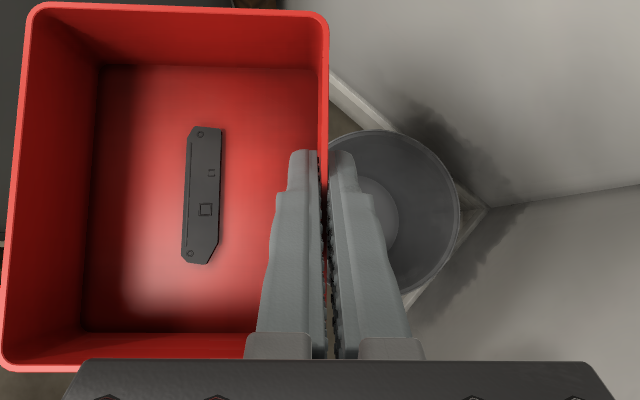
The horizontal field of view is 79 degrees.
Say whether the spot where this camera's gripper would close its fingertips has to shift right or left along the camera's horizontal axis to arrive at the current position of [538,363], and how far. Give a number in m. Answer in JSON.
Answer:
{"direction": "right", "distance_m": 0.035}

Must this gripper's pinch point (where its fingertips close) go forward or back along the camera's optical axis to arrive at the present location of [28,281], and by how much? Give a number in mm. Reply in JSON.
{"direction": "back", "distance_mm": 26}

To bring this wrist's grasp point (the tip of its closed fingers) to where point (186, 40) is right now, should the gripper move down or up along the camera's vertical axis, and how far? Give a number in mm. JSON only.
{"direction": "up", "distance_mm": 53}

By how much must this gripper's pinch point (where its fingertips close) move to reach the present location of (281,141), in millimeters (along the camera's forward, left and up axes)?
(19, 19, 14)

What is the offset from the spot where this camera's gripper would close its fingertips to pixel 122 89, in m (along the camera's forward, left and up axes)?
(0.019, 0.094, 0.039)

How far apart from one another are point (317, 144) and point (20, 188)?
117 millimetres

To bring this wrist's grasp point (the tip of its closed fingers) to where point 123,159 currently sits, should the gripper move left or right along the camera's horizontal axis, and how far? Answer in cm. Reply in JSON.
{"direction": "left", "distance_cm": 9.2}

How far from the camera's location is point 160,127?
18.5cm

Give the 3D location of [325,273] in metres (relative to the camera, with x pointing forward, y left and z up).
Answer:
(0.136, -0.002, -0.026)

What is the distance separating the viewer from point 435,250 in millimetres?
591

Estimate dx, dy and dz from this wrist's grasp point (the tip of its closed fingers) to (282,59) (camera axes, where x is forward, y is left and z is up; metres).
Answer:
(0.013, 0.018, 0.051)

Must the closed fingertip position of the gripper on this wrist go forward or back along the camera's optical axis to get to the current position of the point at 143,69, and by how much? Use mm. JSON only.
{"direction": "forward", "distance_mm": 20}

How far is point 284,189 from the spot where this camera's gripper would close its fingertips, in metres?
0.03

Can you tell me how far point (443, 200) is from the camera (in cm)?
59.3

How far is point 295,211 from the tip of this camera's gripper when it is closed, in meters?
0.05

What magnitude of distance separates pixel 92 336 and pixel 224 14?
143 mm

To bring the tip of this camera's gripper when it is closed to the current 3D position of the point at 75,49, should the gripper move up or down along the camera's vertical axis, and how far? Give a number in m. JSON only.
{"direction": "up", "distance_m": 0.050}

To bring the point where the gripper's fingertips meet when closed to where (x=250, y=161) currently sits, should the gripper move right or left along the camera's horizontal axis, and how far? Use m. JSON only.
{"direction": "left", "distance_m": 0.033}

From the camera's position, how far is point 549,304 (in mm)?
387

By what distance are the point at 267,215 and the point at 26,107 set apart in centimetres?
9.9
